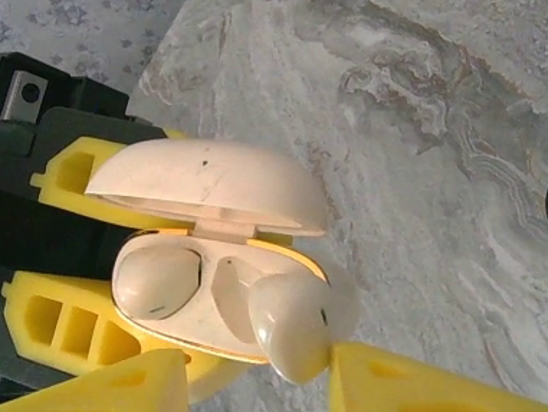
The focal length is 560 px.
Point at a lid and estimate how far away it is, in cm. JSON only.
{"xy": [215, 180], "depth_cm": 9.6}
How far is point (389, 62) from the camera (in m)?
0.392
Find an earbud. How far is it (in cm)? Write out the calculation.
Location: (298, 313)
Opposite edges: (298, 274), (313, 377)
Size in the image = √((313 − 298)² + (377 − 274)²) = 104 px
True size ≈ 1.7 cm
Distance = focal length × true size / size in the image = 560 × 1.7 / 104 = 9.2 cm
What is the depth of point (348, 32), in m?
0.432
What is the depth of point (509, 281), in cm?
28.3
